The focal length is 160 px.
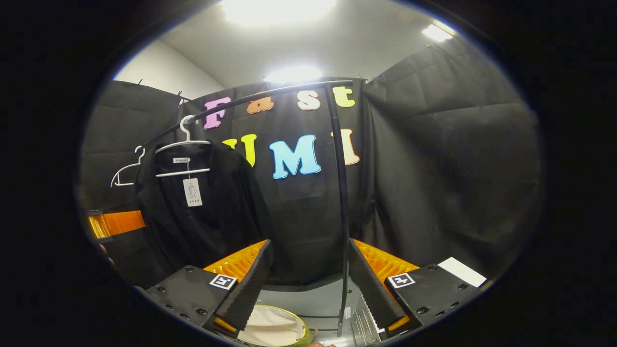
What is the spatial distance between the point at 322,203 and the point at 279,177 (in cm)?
35.2

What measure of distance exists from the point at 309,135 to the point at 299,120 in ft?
0.52

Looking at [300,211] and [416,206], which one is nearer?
[416,206]

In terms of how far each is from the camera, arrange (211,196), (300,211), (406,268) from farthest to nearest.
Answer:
(300,211) > (211,196) > (406,268)

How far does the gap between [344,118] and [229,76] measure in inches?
106.79

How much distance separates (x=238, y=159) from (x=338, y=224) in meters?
0.83

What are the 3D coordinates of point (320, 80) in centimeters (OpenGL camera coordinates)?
(9.4, 92.8, -107.3)

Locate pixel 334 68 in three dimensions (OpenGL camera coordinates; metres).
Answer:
(0.439, 2.164, -2.042)

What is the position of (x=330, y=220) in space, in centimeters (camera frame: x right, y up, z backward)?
(14.1, -33.5, -100.7)

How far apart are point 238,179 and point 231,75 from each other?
9.962ft

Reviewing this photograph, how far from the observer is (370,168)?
1.00 m

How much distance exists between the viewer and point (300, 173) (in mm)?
1032

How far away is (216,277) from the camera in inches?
2.48

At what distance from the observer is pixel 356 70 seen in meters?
2.04

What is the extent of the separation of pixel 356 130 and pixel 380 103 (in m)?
0.29

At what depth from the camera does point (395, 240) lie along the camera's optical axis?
78.5 centimetres

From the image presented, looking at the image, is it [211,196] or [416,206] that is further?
[416,206]

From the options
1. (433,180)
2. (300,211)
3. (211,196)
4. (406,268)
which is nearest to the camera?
(406,268)

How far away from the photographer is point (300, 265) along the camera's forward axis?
96.7 centimetres

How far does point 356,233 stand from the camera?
106.6 centimetres

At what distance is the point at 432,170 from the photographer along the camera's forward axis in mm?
598

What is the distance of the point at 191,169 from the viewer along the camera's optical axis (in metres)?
0.36

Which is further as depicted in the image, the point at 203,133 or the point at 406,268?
the point at 203,133
